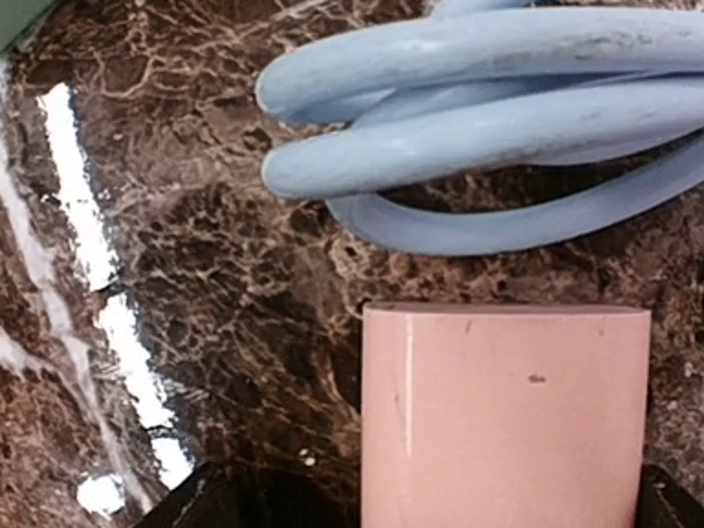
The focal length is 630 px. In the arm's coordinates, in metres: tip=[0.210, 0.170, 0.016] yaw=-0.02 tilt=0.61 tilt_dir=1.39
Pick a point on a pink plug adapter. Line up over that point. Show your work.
Pink plug adapter: pixel (506, 411)
Where the gripper would land: (432, 502)
Offset right in the picture: about 0.009 m
Offset up in the picture: about 0.019 m
Picture right, in the arm's axes = (cos(yaw), sin(yaw)) = (cos(-0.02), sin(-0.02)) = (1.000, -0.020)
Picture up, in the arm's axes = (-sin(yaw), cos(yaw)) = (0.020, 1.000)
Move = offset right * picture right + offset up * picture up = 0.009 * (1.000, -0.020) + 0.019 * (0.020, 1.000) = (0.009, 0.019) m
Goal = tip + move = (0.210, 0.170) + (0.009, 0.019) = (0.219, 0.189) m
Distance to move = sqrt(0.009^2 + 0.019^2) = 0.021 m
Lined up already (within 0.02 m)? 0.021 >= 0.02, so no
